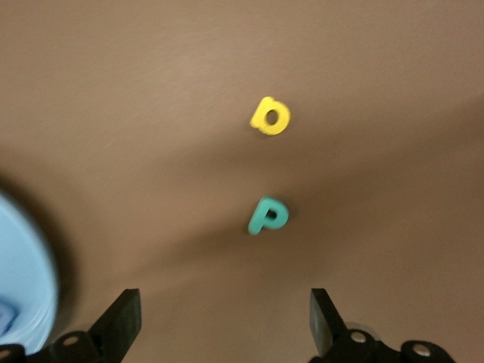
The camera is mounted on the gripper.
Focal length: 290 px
Which edge of the photo, right or left, is the blue plate at pixel (29, 283) nearer to?
A: left B: right

A: left

With image rows numbered from the top starting at zero, is the row number of the yellow letter at pixel (268, 105) smaller than that of the teal letter at pixel (271, 215)?
A: yes B: no

A: yes

